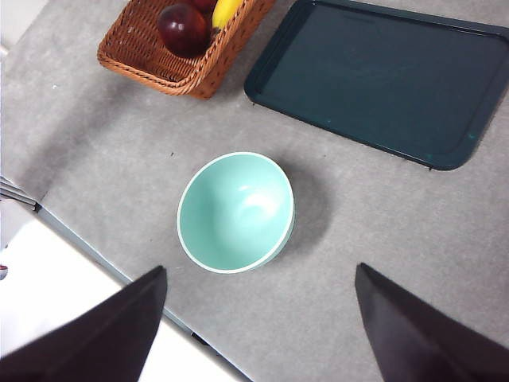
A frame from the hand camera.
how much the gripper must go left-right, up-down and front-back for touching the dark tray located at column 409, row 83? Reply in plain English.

The gripper-frame move from the fingertips to the dark tray is 15.4 centimeters to the right, 3.9 centimeters up and 28.6 centimeters forward.

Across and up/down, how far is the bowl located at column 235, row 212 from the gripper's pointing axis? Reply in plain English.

In the gripper's own frame, pointing the fingers straight at the bowl located at column 235, row 212 calls for a shift of 2.8 centimeters to the left and 9.5 centimeters down.

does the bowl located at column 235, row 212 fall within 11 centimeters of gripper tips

No.

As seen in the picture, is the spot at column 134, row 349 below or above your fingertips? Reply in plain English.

The spot at column 134, row 349 appears below the fingertips in the picture.

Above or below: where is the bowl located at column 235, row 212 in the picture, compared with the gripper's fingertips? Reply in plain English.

The bowl located at column 235, row 212 appears above the gripper's fingertips in the picture.

